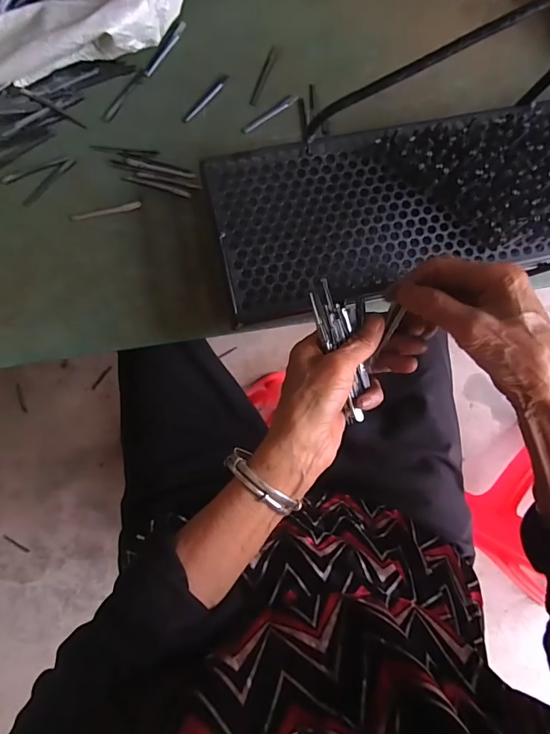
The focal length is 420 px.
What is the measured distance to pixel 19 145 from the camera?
1.334ft

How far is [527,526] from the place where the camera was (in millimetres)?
354

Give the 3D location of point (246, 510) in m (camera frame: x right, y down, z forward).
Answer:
(-0.019, 0.098, 0.285)

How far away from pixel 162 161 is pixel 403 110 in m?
0.26

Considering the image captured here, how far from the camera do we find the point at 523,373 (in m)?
0.27

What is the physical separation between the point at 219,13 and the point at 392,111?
0.664ft

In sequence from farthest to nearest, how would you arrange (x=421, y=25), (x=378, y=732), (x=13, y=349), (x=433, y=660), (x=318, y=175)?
(x=421, y=25)
(x=13, y=349)
(x=318, y=175)
(x=433, y=660)
(x=378, y=732)

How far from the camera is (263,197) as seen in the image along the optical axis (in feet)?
1.19

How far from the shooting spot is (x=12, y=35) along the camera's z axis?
1.157ft

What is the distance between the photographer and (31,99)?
0.40 metres

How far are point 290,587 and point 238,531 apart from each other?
9.7 cm

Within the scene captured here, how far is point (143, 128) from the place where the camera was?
417mm

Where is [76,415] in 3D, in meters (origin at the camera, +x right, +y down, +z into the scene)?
(-0.449, 0.111, 0.943)

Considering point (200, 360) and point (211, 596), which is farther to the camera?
point (200, 360)

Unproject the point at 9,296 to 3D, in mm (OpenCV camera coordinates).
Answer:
(-258, -69, 406)

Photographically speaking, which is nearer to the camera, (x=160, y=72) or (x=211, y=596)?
(x=211, y=596)

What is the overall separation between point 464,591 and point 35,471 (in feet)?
3.01

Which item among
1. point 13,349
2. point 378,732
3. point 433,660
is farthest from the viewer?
point 13,349

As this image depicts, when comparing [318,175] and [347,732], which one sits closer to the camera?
[347,732]

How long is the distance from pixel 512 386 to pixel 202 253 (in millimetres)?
295

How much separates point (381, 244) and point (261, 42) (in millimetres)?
253

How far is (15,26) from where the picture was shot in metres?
0.35

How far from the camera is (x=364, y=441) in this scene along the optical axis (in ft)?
1.67
